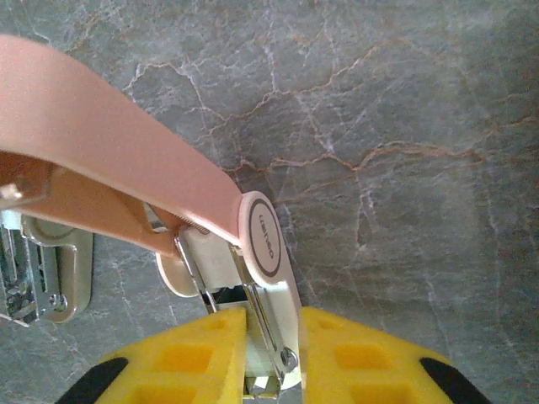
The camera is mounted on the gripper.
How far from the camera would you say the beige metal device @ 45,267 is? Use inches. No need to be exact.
The camera is 4 inches from the beige metal device @ 45,267.
